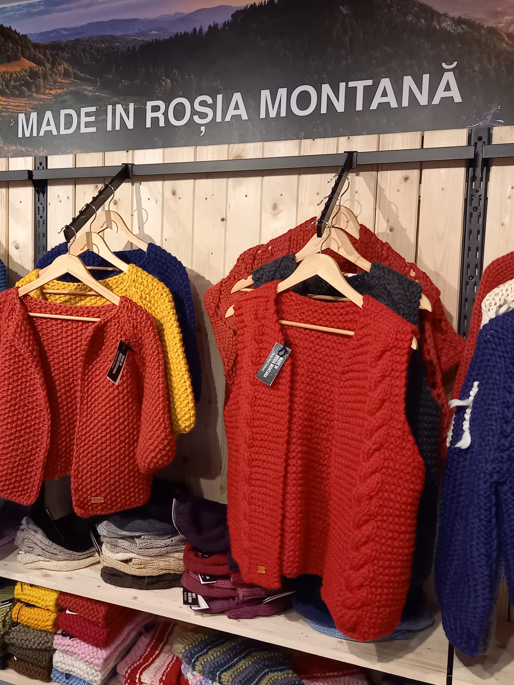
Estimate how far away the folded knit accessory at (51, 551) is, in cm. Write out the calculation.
Edge pixels: (21, 524), (94, 553)
Physical size ≈ 22.1 cm
Apparent size = √((94 - 21)² + (553 - 524)²) = 79 px
Focal length ≈ 660 px
Depth = focal length · physical size / apparent size = 660 · 22.1 / 79 = 184.6 cm
